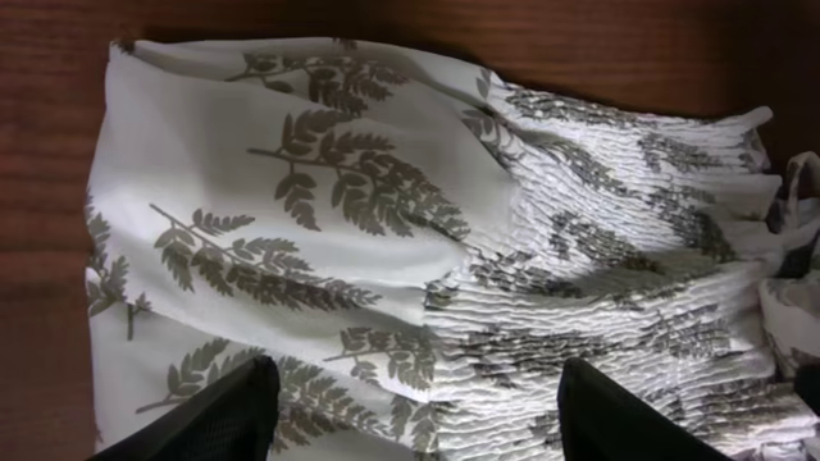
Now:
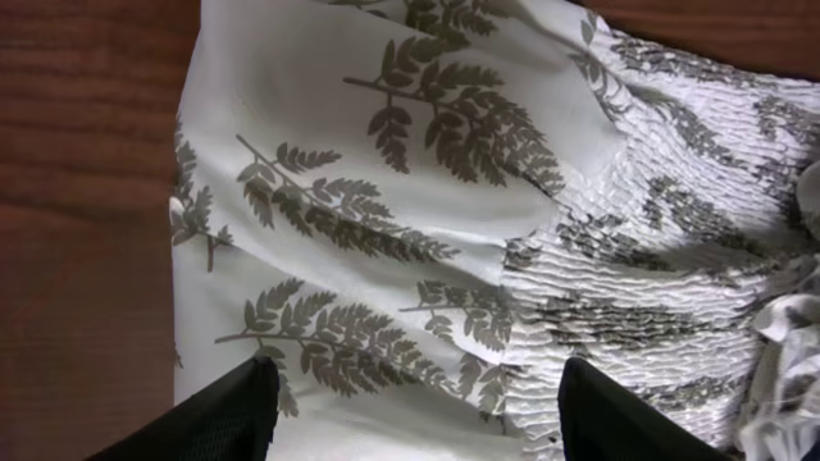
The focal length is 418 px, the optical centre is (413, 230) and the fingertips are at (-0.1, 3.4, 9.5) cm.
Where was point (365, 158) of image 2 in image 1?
[279, 217]
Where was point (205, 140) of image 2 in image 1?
[118, 210]
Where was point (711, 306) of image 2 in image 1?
[619, 328]
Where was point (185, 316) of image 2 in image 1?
[104, 388]
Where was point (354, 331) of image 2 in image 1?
[282, 384]
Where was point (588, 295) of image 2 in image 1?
[507, 327]
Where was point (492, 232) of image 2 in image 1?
[409, 277]
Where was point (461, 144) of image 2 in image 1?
[366, 201]
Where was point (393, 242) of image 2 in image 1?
[318, 292]
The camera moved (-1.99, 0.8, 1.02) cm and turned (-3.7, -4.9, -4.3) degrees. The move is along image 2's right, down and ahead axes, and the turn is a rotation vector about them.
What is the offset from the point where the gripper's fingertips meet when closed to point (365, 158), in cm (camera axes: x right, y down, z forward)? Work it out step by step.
Match in image 1: (279, 217)
Lens distortion: small
Without the rotation = (279, 217) rotated by (3.7, 4.9, 4.3) degrees = (319, 182)
Shift in x = 319 - 365 = -46 px
Pixels from centre = 319 - 413 = -94 px
Depth = (focal length * move right - pixels from centre * move ahead) / shift = (418 * (-1.99) - (-94) * 1.02) / (-46) = (-831.82 - (-95.88)) / (-46) = -735.94 / (-46) = 16.0 cm
Right of the camera = (x - centre x) * depth / focal length = (365 - 413) * 16.0 / 418 = -1.8 cm
Down from the camera = (y - centre y) * depth / focal length = (158 - 230) * 16.0 / 418 = -2.8 cm
Offset = (right, down, depth) - fingertips = (-1.8, -2.8, 16.0) - (-0.1, 3.4, 9.5) = (-1.7, -6.2, 6.5) cm
If I closed now, would that point be between the fingertips? no
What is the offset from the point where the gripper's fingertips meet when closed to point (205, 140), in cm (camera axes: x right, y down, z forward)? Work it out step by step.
Match in image 1: (118, 210)
Lens distortion: small, but the point shifts too little to triangulate reliably
Depth ≈ 15.8 cm
Right of the camera = (x - centre x) * depth / focal length = (205 - 413) * 15.8 / 418 = -7.9 cm
Down from the camera = (y - centre y) * depth / focal length = (140 - 230) * 15.8 / 418 = -3.4 cm
Offset = (right, down, depth) - fingertips = (-7.9, -3.4, 15.8) - (-0.1, 3.4, 9.5) = (-7.8, -6.8, 6.3) cm
If I closed now, would that point be between the fingertips? no
